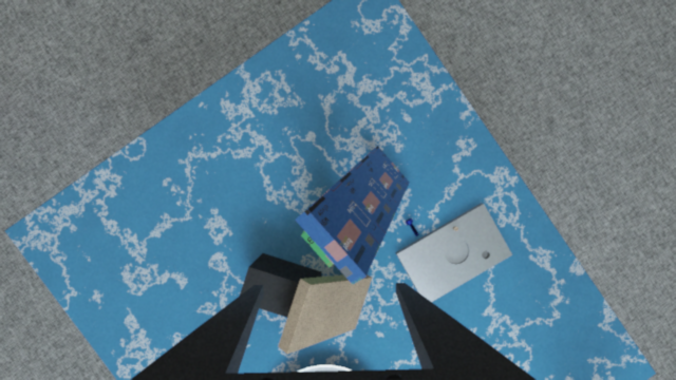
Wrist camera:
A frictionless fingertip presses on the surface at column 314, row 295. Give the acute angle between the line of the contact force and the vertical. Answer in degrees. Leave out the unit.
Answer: 53
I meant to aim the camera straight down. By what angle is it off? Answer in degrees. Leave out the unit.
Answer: 2
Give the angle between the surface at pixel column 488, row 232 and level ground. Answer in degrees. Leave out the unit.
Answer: 0
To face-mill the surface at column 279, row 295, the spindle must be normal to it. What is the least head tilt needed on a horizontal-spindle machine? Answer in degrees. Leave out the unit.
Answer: 90
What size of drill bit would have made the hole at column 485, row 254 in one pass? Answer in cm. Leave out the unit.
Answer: 1.2
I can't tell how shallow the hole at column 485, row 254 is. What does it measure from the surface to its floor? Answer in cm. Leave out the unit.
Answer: 0.7
